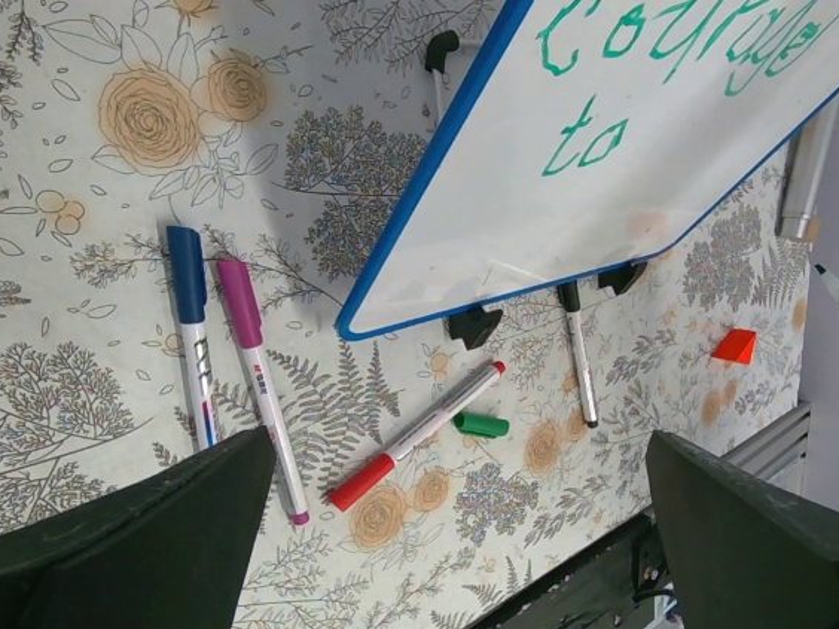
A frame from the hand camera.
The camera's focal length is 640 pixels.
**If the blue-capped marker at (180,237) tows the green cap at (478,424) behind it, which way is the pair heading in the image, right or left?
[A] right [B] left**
B

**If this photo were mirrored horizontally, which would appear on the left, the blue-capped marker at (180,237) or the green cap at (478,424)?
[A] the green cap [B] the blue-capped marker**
A

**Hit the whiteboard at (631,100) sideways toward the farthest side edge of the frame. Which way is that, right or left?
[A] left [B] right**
A

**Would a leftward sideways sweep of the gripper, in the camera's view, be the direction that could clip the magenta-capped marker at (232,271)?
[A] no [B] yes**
B

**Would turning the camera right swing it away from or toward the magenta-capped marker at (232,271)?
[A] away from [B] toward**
A

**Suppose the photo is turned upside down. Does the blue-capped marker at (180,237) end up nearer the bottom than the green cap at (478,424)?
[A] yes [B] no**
A

